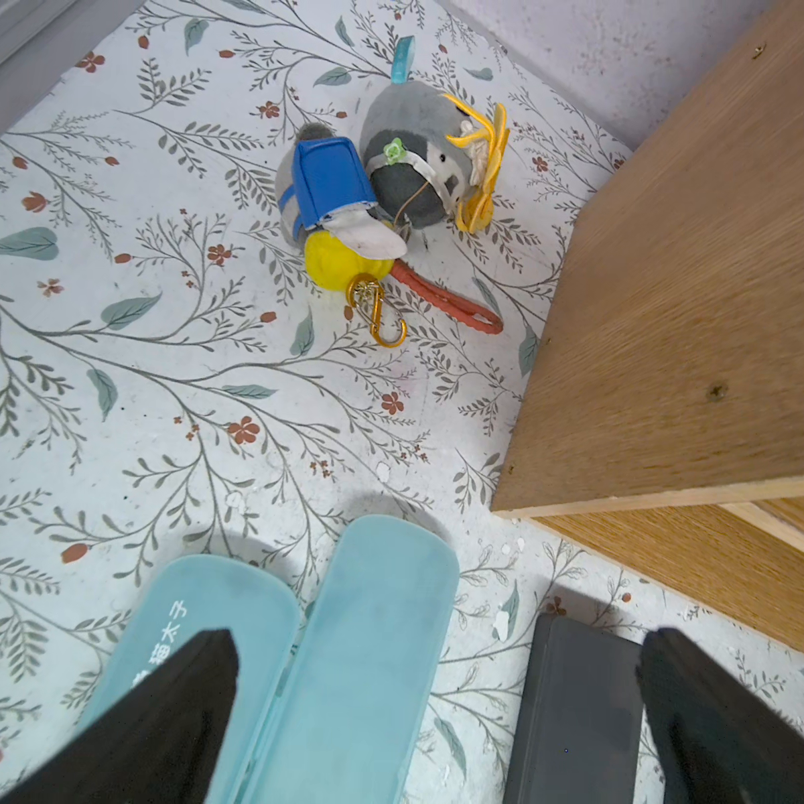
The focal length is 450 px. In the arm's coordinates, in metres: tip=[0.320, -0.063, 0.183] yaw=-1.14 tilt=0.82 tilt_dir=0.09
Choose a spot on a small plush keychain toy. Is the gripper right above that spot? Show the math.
Small plush keychain toy: pixel (395, 175)
Where the gripper would land: (350, 587)
Offset right in the image: about 0.010 m
Offset up in the image: about 0.221 m
Image right, in the arm's axes = (cos(yaw), sin(yaw)) = (cos(-1.14), sin(-1.14)) = (0.418, -0.909)
Image up, in the arm's axes = (-sin(yaw), cos(yaw)) = (0.909, 0.418)
Move = offset right * image right + offset up * image up = 0.010 * (0.418, -0.909) + 0.221 * (0.909, 0.418) = (0.205, 0.083) m
New position = tip + move = (0.320, -0.063) + (0.205, 0.083) = (0.525, 0.020) m
Distance to move = sqrt(0.205^2 + 0.083^2) = 0.221 m
Lined up (within 0.02 m)? 0.221 >= 0.02, so no
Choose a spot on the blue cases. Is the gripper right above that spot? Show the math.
Blue cases: pixel (368, 628)
Where the gripper would land: (350, 587)
Offset right in the image: about 0.010 m
Offset up in the image: about -0.019 m
Image right, in the arm's axes = (cos(yaw), sin(yaw)) = (cos(-1.14), sin(-1.14)) = (0.418, -0.909)
Image up, in the arm's axes = (-sin(yaw), cos(yaw)) = (0.909, 0.418)
Move = offset right * image right + offset up * image up = 0.010 * (0.418, -0.909) + (-0.019) * (0.909, 0.418) = (-0.013, -0.017) m
New position = tip + move = (0.320, -0.063) + (-0.013, -0.017) = (0.307, -0.080) m
Distance to move = sqrt((-0.013)^2 + (-0.017)^2) = 0.021 m
Lined up (within 0.02 m)? 0.021 >= 0.02, so no
